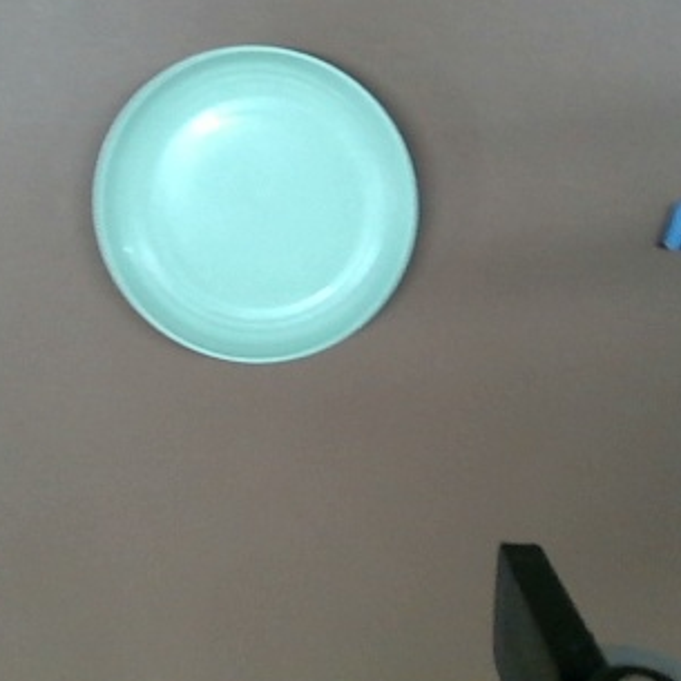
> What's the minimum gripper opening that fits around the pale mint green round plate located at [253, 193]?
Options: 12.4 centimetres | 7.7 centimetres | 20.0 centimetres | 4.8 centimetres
20.0 centimetres
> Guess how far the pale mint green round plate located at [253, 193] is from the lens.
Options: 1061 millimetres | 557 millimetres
557 millimetres
